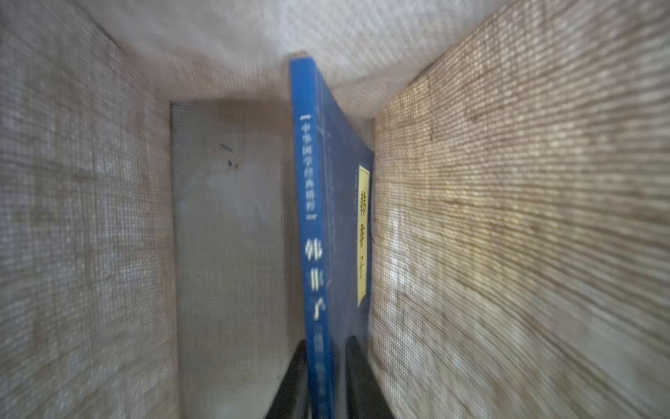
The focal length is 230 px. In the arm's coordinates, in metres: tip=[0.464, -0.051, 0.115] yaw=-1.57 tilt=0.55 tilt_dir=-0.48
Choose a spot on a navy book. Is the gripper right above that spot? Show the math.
Navy book: at (315, 181)
Going straight down, the gripper lands at: (329, 347)
Offset right in the picture: about -0.011 m
Offset up in the picture: about 0.058 m
Picture right, in the arm's axes = (cos(yaw), sin(yaw)) = (cos(-1.57), sin(-1.57)) = (0.001, -1.000)
Picture up, in the arm's axes = (-sin(yaw), cos(yaw)) = (1.000, 0.001)
Move = offset right * picture right + offset up * picture up = -0.011 * (0.001, -1.000) + 0.058 * (1.000, 0.001) = (0.058, 0.011) m
Goal = tip + move = (0.464, -0.051) + (0.058, 0.011) = (0.522, -0.040) m
Distance to move = sqrt(0.058^2 + 0.011^2) = 0.059 m
Lined up (within 0.02 m)? 0.059 >= 0.02, so no
